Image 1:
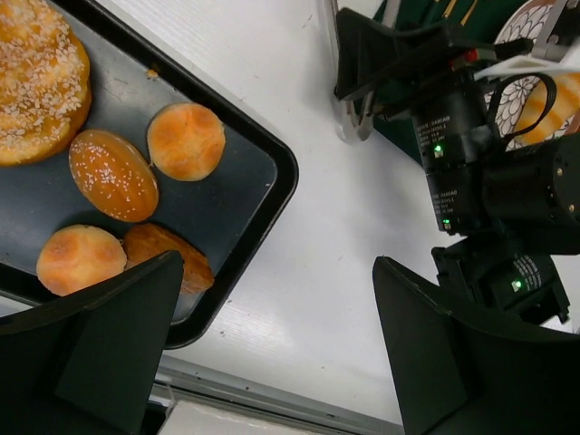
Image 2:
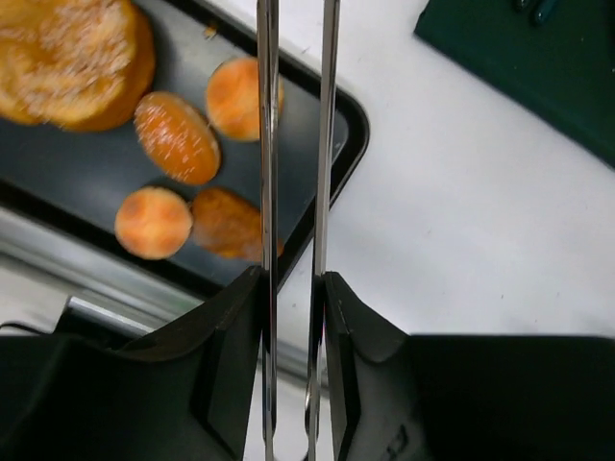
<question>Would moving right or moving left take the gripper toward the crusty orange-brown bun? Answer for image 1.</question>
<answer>left</answer>
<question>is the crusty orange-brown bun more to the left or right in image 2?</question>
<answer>left</answer>
